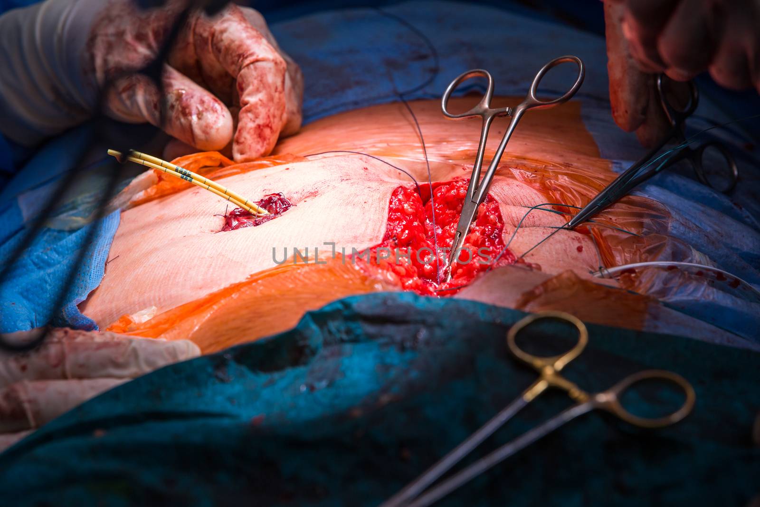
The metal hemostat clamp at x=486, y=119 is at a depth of 14 inches.
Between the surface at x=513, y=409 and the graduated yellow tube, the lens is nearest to the surface at x=513, y=409.
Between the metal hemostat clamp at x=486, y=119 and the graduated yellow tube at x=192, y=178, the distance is 6 inches.
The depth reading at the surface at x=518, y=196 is 13 inches.
